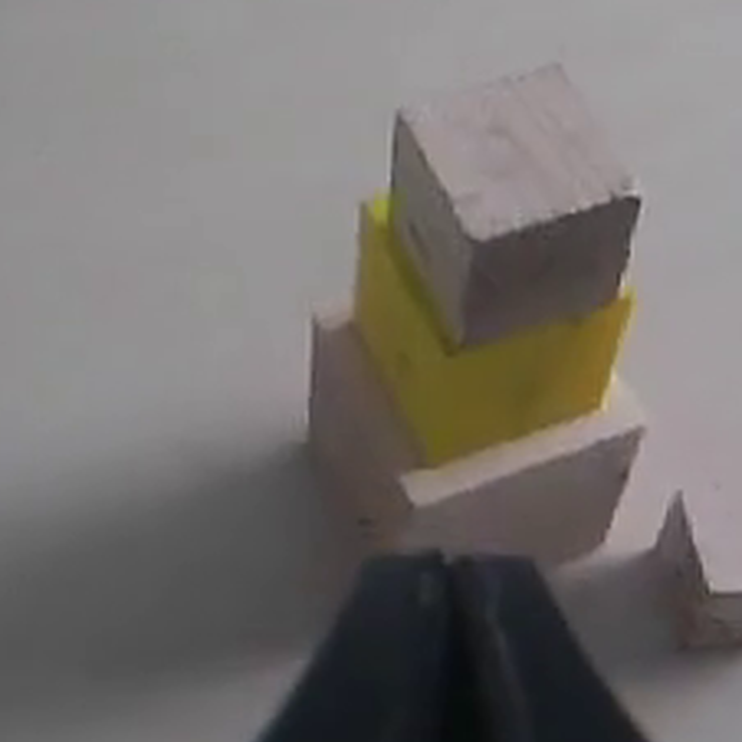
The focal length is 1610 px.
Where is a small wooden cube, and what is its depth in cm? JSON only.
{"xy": [513, 201], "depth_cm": 40.7}
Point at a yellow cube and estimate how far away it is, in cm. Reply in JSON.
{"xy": [477, 398], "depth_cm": 46.3}
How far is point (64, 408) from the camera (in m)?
0.57
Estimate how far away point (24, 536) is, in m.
0.54
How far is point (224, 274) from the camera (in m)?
0.62
